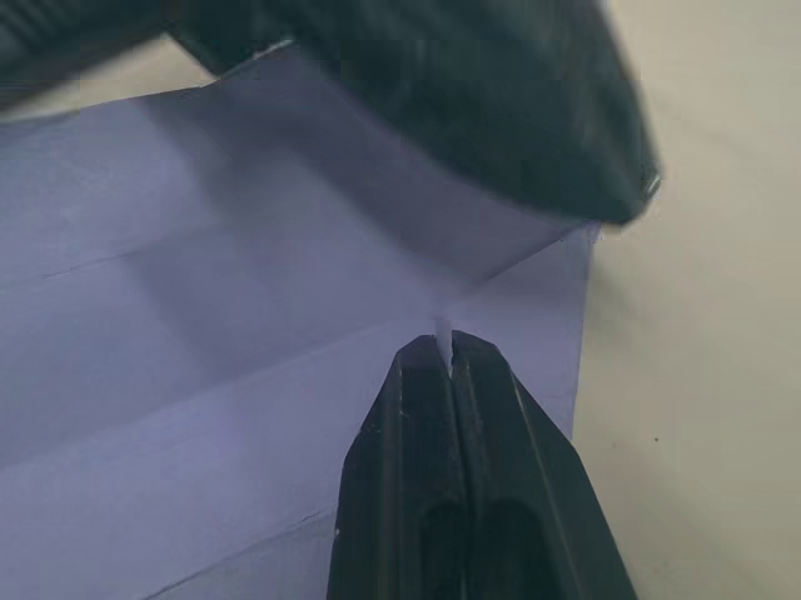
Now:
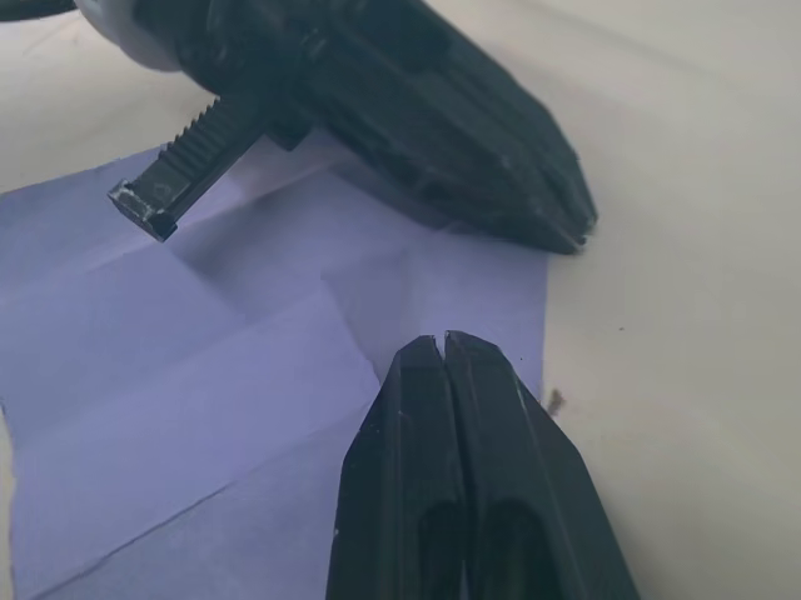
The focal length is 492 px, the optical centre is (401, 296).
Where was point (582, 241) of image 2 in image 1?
moved
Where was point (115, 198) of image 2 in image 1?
moved
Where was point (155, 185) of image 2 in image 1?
moved
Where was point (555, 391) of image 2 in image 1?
hidden
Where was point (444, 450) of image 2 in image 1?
on the gripper
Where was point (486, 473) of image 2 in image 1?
on the gripper
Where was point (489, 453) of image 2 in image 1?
on the gripper
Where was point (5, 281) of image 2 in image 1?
out of view
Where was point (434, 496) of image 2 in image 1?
on the gripper
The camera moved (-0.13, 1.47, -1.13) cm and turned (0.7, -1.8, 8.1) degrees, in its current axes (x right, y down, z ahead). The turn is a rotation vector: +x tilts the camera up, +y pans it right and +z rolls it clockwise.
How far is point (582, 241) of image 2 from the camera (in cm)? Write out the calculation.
Same point in image 1: it moved, so can't triangulate
Depth by eye ≈ 11.6 cm
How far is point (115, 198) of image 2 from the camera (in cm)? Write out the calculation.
Same point in image 1: it moved, so can't triangulate
Depth by eye ≈ 10.2 cm
